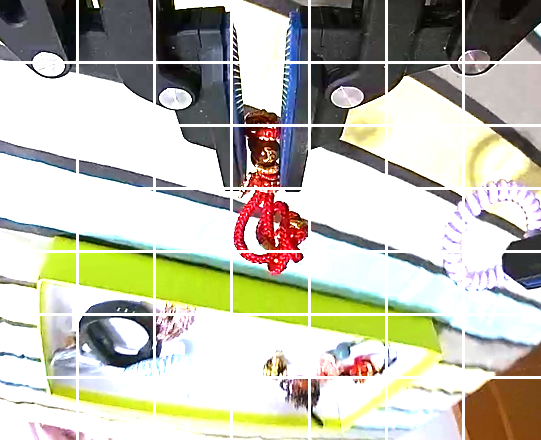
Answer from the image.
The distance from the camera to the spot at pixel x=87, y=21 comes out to 6.4 centimeters.
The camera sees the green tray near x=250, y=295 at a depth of 23.9 centimeters.
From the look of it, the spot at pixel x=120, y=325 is 27.2 centimeters from the camera.
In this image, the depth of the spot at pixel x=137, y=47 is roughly 6.3 centimeters.
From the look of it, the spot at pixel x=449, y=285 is 27.8 centimeters from the camera.
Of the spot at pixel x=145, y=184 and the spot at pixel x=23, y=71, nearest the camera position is the spot at pixel x=23, y=71.
